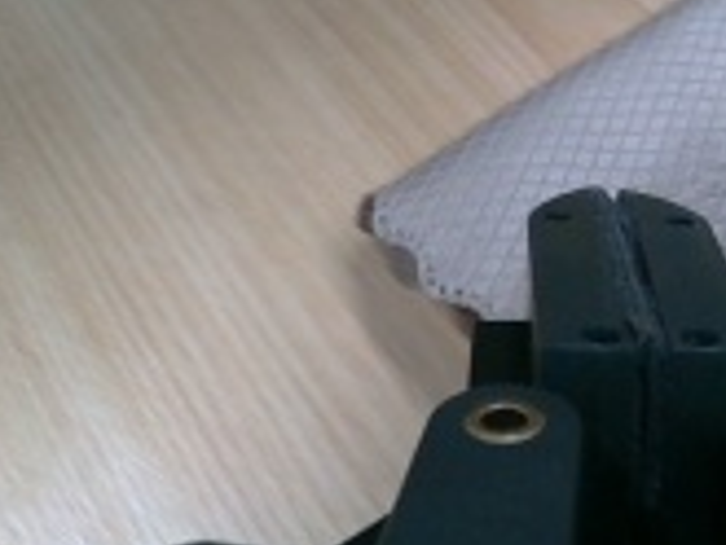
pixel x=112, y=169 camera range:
6.8 inches
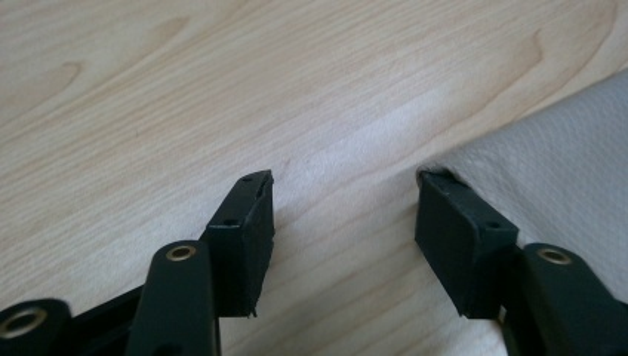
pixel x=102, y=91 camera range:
5.2 inches
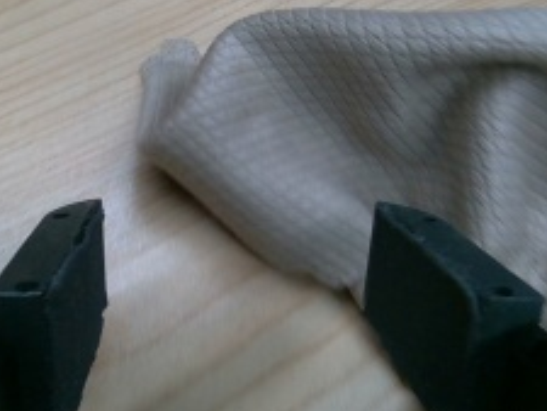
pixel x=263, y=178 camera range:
3.9 inches
